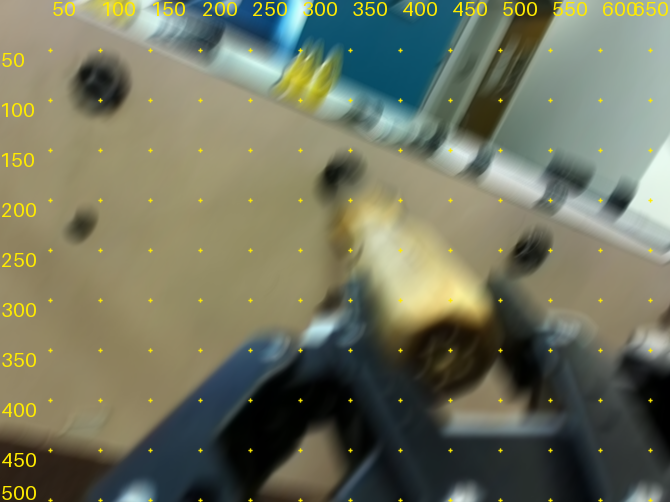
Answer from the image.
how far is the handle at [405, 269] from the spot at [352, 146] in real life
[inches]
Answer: About 6.4 in apart.
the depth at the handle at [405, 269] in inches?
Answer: Maybe 6.5 in.
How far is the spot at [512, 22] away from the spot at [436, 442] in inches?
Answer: Straight line: 166.0 in.
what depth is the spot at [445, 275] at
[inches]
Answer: The spot at [445, 275] sits about 6.2 in away.
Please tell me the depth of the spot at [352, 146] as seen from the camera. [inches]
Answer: 12.3 in.
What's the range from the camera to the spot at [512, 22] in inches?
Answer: 146.9 in or so.
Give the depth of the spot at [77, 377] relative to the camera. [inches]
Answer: Somewhere near 13.5 in.
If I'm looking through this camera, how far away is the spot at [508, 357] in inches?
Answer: Roughly 5.6 in from the viewpoint.
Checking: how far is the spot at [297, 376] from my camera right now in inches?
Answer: It's 4.6 in away.
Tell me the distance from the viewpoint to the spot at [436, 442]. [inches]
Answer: It's 3.2 in away.
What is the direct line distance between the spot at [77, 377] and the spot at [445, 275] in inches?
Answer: Best guess: 11.3 in.
